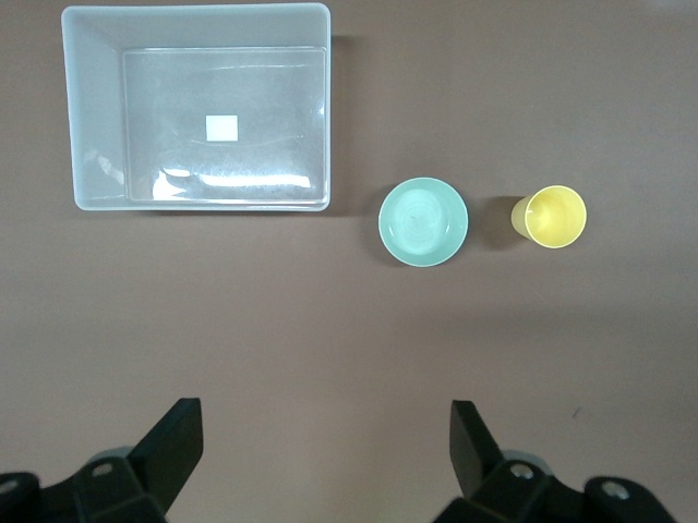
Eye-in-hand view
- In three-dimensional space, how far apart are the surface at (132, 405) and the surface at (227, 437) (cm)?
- Around 15.7 cm
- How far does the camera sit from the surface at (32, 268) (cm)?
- Around 63.3 cm
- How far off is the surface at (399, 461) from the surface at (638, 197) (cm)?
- Around 52.4 cm
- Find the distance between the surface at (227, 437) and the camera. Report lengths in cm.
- Around 65.8 cm
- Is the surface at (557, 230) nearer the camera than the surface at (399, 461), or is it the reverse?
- The surface at (557, 230)
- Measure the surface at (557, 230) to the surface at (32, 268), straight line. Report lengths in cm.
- Around 76.5 cm
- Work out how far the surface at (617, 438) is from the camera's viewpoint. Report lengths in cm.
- Around 63.9 cm
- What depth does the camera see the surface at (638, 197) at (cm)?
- Around 59.4 cm
